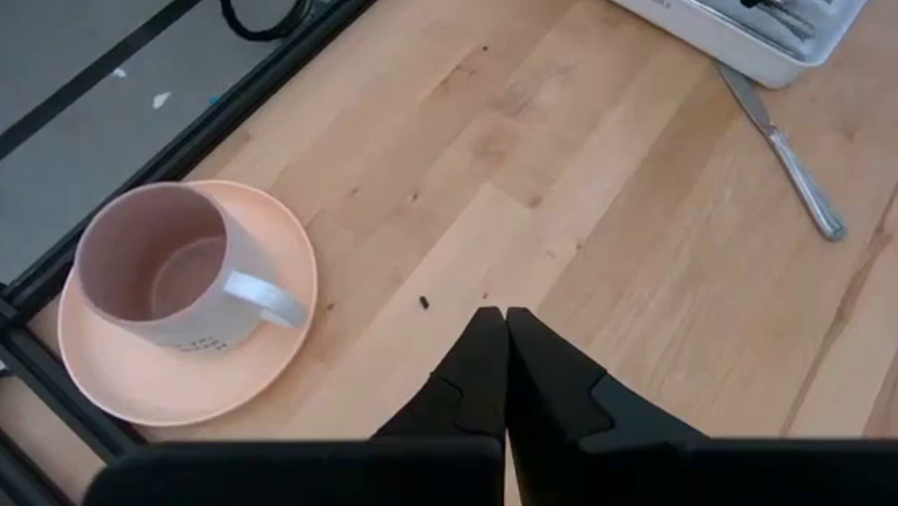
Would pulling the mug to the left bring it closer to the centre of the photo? no
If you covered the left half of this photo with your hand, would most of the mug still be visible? no
